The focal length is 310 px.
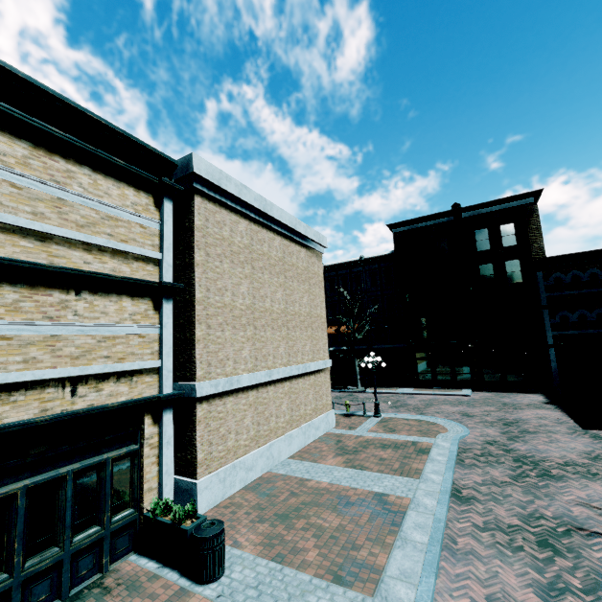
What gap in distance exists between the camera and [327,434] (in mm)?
14897

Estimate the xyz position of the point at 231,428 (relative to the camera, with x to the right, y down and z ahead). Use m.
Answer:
(-2.24, 4.09, 9.85)

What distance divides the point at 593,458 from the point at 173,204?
16.9m

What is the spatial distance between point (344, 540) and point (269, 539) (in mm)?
1737

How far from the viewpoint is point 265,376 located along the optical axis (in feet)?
37.8

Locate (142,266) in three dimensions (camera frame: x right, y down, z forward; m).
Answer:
(-4.01, -0.85, 7.76)

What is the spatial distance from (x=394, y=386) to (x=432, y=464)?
59.7 ft

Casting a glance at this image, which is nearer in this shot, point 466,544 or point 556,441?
point 466,544

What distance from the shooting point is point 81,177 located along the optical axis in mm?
6766

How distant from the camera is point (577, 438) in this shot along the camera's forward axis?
12.8 meters

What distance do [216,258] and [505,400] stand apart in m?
21.4

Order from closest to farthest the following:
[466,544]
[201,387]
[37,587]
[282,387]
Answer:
[37,587]
[466,544]
[201,387]
[282,387]

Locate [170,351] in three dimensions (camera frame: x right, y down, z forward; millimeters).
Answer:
(-3413, 1317, 7992)

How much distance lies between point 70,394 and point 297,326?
9.30 metres

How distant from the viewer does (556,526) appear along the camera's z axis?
7170 mm

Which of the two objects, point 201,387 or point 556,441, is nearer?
point 201,387

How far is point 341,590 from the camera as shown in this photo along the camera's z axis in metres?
5.52

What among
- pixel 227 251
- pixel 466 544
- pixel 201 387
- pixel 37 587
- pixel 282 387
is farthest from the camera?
pixel 282 387

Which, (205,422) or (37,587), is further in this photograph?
(205,422)

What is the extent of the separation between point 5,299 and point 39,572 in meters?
4.96

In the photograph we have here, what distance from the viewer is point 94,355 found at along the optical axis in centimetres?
656

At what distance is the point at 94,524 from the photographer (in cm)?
643

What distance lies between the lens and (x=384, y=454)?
11888 mm
